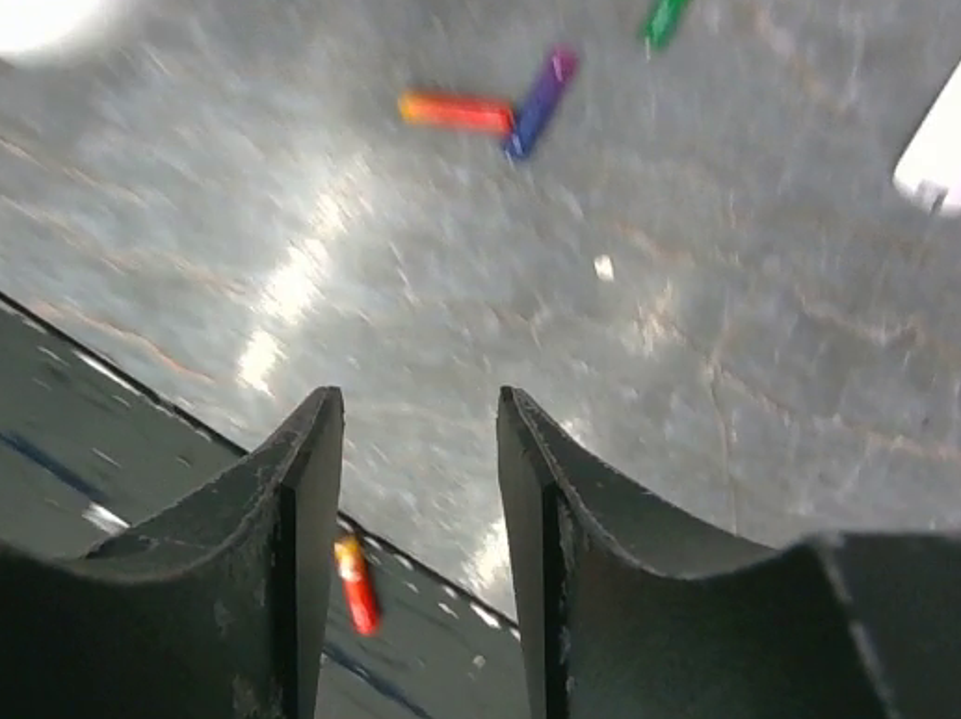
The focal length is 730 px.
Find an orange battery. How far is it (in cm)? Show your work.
Location: (474, 114)
Opposite edges: (398, 103), (514, 119)
Apparent size = sqrt((514 - 398)^2 + (119 - 103)^2) = 117 px
Actual size ≈ 4.5 cm
Depth = focal length * actual size / apparent size = 730 * 4.5 / 117 = 28.1 cm
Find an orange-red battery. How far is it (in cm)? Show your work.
Location: (350, 560)
Opposite edges: (344, 536), (370, 634)
Apparent size = sqrt((370 - 344)^2 + (634 - 536)^2) = 101 px
Actual size ≈ 4.6 cm
Depth = focal length * actual size / apparent size = 730 * 4.6 / 101 = 33.2 cm
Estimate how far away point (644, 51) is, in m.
0.267
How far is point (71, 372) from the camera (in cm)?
33.8
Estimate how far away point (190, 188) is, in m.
0.312
